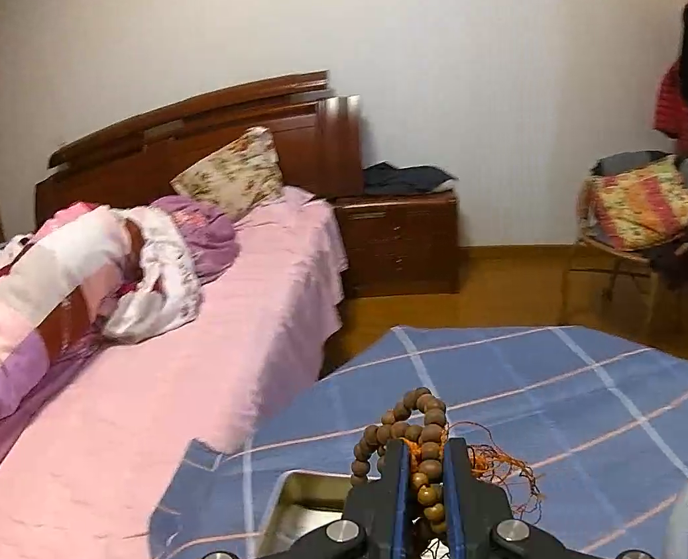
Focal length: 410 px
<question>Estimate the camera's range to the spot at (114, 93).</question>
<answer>193.1 cm</answer>
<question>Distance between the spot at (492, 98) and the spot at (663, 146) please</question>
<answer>110.9 cm</answer>
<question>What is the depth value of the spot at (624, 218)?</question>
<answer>124.0 cm</answer>
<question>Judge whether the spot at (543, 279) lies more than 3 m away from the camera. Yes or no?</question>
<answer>no</answer>
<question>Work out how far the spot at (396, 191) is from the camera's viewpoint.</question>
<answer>182.3 cm</answer>
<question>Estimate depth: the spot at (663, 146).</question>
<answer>178.8 cm</answer>
